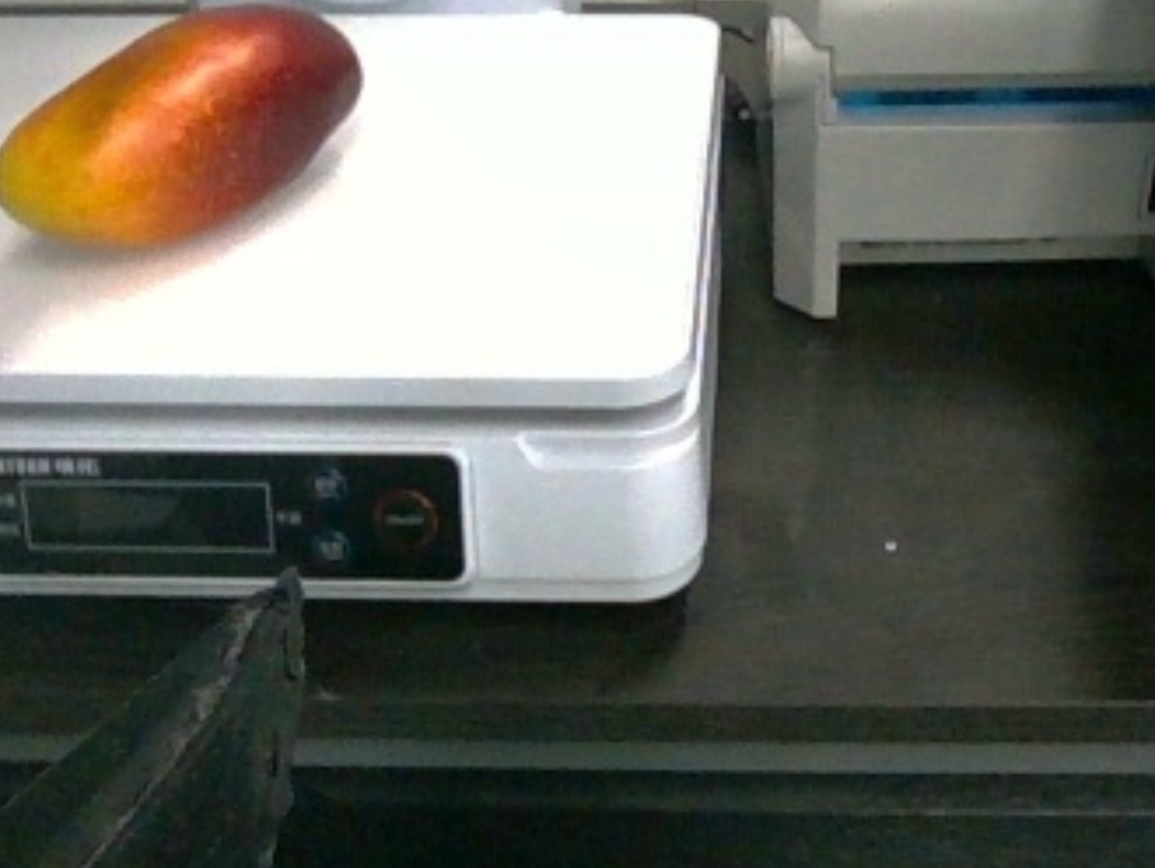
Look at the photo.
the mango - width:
57 millimetres
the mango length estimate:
110 millimetres
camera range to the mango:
404 millimetres
